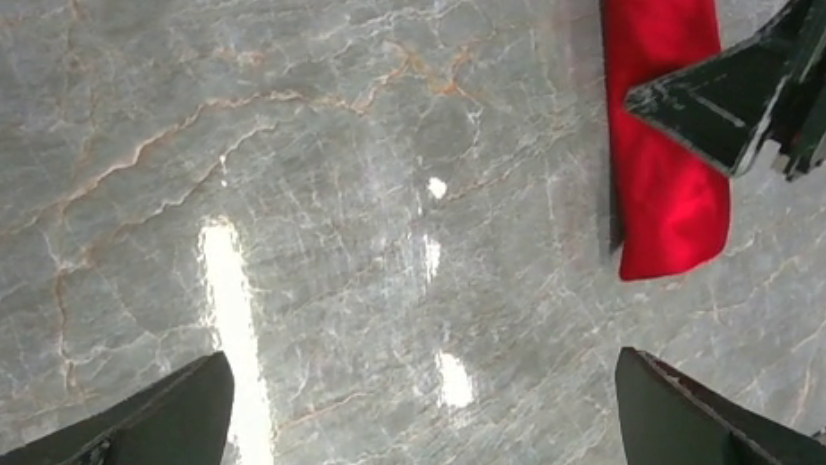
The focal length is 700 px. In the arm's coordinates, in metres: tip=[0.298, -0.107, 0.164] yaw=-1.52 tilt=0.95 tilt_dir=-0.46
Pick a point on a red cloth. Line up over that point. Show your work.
Red cloth: at (660, 20)
Where the gripper would land: (205, 296)
Error right in the picture ~ 0.229 m
Error up in the picture ~ 0.133 m
Picture right, in the arm's axes = (cos(yaw), sin(yaw)) = (cos(-1.52), sin(-1.52)) = (0.051, -0.999)
Picture up, in the arm's axes = (-sin(yaw), cos(yaw)) = (0.999, 0.051)
Move = error right * picture right + error up * picture up = 0.229 * (0.051, -0.999) + 0.133 * (0.999, 0.051) = (0.145, -0.222) m
New position = tip + move = (0.298, -0.107) + (0.145, -0.222) = (0.443, -0.329) m
Distance to move = sqrt(0.145**2 + (-0.222)**2) = 0.265 m
Lined up before the move (within 0.02 m)? 0.265 >= 0.02, so no
